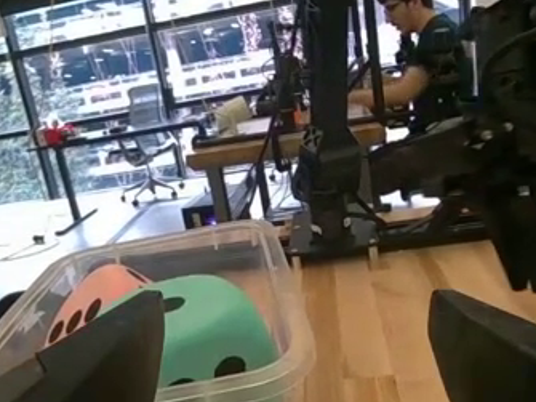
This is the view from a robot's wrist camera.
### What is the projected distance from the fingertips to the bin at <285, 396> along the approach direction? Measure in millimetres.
102 mm

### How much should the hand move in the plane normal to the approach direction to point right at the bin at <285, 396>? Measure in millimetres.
3 mm to the right, 102 mm down

